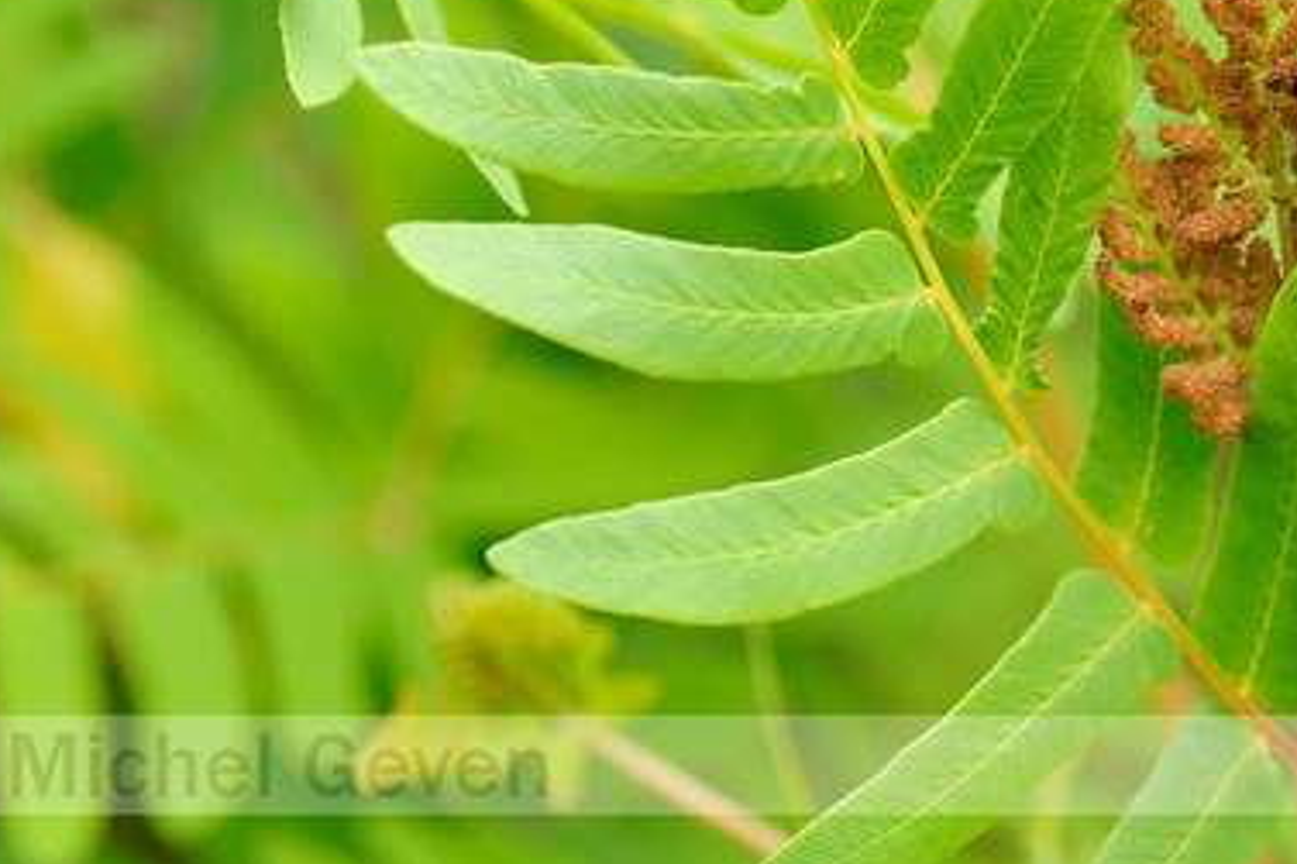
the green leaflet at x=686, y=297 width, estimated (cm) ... 1.1
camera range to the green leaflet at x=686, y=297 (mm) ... 255
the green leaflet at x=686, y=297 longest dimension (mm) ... 50
